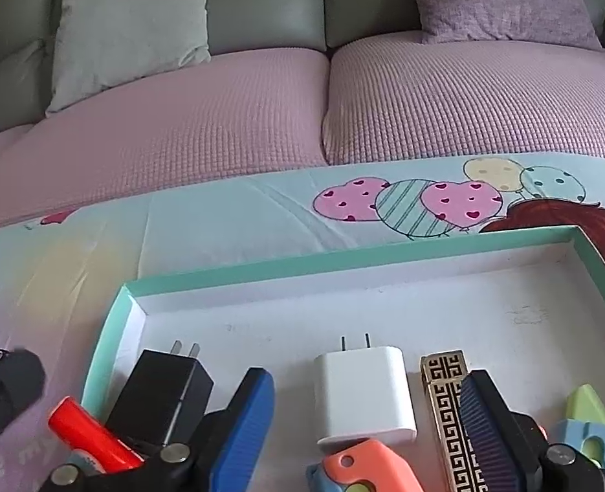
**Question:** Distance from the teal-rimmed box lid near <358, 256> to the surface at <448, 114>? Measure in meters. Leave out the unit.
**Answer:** 0.278

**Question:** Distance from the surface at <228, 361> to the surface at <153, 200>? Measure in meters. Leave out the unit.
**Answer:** 0.212

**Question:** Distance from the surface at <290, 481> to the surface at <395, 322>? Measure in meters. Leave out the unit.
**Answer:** 0.103

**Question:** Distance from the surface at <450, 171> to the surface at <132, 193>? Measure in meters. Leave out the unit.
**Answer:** 0.326

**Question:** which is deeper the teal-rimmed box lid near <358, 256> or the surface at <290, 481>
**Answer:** teal-rimmed box lid near <358, 256>

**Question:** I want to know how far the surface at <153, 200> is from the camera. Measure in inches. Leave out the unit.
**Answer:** 14.4

